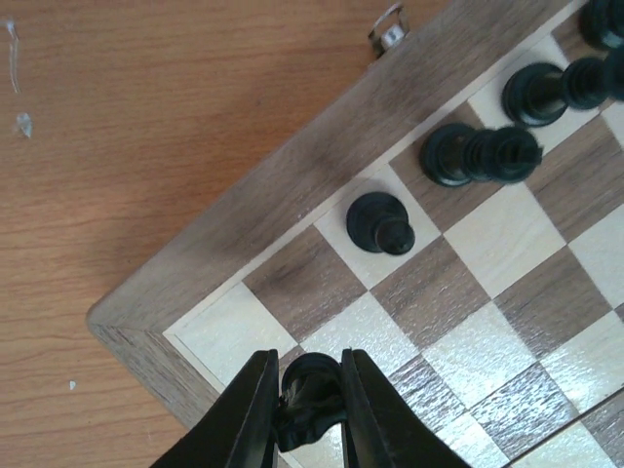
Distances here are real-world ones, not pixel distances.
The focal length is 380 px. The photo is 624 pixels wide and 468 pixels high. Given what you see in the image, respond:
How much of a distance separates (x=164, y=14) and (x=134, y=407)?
15.7 cm

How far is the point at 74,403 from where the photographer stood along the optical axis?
163 millimetres

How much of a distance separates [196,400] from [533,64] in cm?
15.4

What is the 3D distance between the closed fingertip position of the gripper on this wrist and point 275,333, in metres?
0.038

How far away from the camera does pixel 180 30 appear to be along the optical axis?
0.135 meters

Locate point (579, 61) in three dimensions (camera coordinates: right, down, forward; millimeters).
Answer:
(65, -41, 90)

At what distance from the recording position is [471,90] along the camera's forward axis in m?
0.116

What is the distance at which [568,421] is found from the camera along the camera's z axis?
0.139 metres

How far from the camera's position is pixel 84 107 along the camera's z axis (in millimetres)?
139

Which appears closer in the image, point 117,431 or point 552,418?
point 552,418

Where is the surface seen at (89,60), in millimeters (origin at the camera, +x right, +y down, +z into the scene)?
(-79, -63, 136)

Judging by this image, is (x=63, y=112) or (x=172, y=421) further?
(x=172, y=421)

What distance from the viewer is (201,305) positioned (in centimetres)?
12.9

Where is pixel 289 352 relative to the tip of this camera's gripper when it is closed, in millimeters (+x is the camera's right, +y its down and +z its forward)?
(-7, 6, 37)

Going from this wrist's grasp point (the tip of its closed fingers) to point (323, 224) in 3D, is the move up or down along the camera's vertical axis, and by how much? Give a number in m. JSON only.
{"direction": "up", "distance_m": 0.038}

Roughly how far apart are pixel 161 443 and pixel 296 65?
16.8cm

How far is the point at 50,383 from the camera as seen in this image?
0.528ft

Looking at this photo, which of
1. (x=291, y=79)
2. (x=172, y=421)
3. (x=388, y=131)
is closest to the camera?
(x=388, y=131)

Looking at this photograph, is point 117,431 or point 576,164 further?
point 117,431

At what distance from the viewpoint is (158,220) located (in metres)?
0.148

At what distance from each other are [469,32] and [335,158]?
54 millimetres

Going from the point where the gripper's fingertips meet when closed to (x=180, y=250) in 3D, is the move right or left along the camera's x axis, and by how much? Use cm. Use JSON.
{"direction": "left", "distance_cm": 4.3}

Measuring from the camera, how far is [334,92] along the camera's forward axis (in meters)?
0.140

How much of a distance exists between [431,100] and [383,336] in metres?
0.079

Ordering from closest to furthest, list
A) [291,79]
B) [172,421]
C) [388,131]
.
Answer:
[388,131]
[291,79]
[172,421]

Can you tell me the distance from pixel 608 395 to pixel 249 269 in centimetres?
13.7

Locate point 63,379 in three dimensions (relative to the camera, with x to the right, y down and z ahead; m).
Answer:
(-0.104, 0.061, 0.161)
